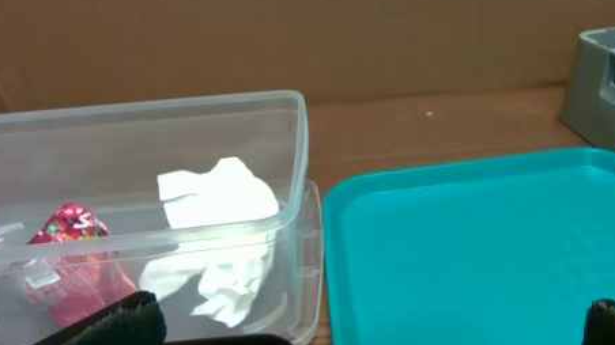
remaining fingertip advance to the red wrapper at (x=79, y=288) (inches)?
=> 4.4 in.
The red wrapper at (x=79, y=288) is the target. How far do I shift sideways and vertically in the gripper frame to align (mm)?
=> 159 mm to the left and 94 mm down.
